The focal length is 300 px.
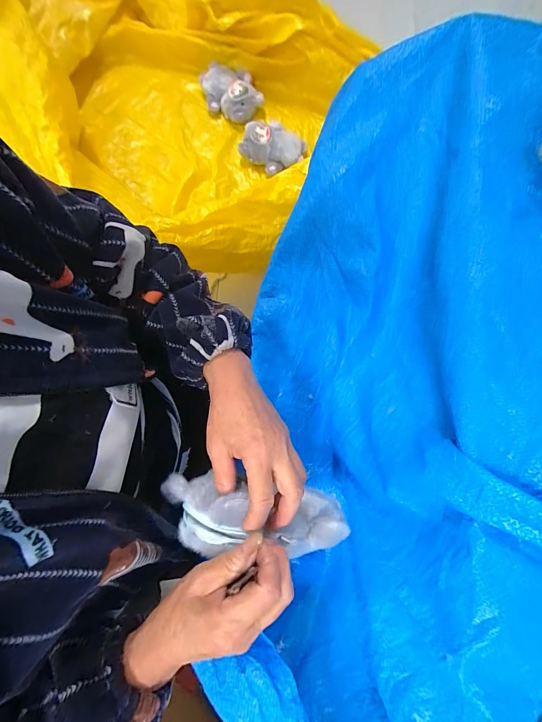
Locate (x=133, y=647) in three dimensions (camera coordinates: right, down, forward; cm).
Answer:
(-10.3, 21.6, 22.9)

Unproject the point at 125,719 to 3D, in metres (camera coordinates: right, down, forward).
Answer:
(-0.099, 0.243, 0.205)

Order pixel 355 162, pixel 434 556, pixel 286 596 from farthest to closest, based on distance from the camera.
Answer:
pixel 355 162 → pixel 434 556 → pixel 286 596

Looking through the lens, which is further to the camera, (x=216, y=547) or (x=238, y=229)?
(x=238, y=229)

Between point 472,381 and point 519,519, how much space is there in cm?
11.8

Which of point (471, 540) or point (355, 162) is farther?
point (355, 162)

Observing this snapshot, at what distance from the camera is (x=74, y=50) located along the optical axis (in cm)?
79.9

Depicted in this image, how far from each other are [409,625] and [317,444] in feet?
0.753

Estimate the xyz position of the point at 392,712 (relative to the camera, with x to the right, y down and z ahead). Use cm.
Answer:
(10.2, 29.6, 25.5)

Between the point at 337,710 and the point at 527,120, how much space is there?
68.9 centimetres

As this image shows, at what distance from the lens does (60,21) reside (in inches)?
30.42

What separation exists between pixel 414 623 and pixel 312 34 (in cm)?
117.2

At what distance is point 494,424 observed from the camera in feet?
0.905

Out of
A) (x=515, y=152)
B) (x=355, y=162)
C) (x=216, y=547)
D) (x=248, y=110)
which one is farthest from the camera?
(x=248, y=110)

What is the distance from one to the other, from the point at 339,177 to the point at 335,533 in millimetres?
429

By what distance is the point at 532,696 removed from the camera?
227 mm

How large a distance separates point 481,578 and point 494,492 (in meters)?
0.070

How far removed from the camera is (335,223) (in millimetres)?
426

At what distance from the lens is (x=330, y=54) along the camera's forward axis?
0.822 m

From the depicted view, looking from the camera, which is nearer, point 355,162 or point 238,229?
point 355,162

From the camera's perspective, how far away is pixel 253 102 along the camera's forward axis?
87.3 cm

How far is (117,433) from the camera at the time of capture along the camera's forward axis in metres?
0.257

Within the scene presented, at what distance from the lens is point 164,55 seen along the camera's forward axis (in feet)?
2.913
